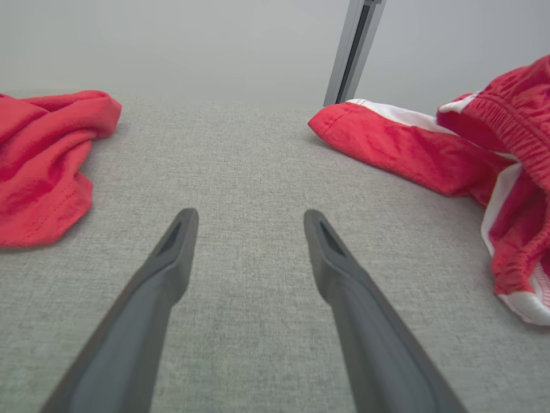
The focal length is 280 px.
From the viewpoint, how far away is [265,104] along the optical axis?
0.346 metres

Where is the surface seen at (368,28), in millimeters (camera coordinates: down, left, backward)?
(-378, -200, -592)

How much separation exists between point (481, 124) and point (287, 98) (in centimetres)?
51.8

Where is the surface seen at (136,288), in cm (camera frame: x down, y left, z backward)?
(2.1, 3.5, -6.9)

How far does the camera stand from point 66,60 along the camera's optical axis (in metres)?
0.558

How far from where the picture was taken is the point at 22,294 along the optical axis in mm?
131

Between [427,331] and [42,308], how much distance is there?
191 millimetres

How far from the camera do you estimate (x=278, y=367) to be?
0.413ft

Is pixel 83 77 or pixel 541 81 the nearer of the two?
pixel 541 81

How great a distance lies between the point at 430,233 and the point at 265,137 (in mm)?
163

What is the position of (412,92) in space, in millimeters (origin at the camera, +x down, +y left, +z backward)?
(-281, -336, -693)

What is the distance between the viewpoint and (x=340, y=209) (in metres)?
0.204

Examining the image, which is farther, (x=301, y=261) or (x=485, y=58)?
(x=485, y=58)

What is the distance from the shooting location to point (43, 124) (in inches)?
7.27

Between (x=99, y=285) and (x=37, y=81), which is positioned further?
(x=37, y=81)

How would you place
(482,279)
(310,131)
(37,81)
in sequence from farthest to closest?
(37,81) > (310,131) > (482,279)

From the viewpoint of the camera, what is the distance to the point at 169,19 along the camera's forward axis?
534mm

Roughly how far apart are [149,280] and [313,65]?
0.658 metres

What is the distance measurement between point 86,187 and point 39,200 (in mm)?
28

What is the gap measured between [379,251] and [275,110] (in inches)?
8.63

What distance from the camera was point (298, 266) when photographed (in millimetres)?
164

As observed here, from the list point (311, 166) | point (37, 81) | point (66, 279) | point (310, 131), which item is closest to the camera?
point (66, 279)

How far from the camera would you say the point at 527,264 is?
15.5 centimetres
